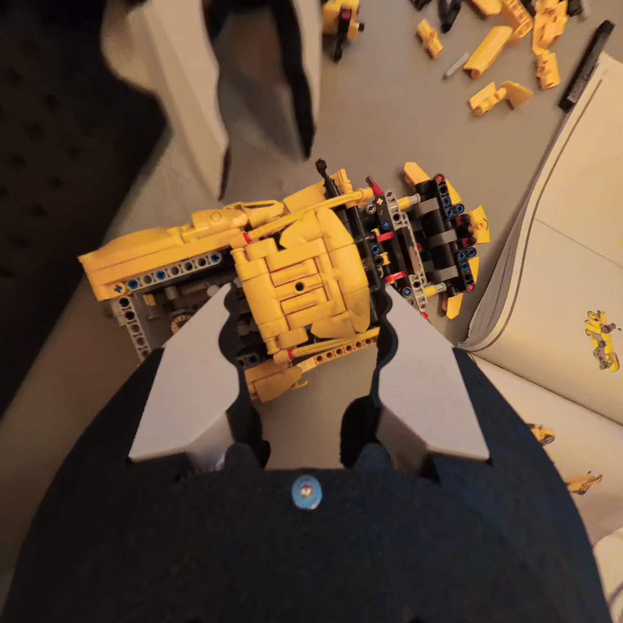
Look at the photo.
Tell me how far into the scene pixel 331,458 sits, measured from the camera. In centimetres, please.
Around 21.2 cm.
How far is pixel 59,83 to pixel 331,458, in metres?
They're about 0.313 m apart.
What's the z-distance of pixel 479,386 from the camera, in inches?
I'd say 3.0 in.
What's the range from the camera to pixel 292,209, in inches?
I'd estimate 6.2 in.
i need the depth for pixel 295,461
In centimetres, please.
I'd estimate 20.9 cm.
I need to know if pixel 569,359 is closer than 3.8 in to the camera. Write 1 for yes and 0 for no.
0
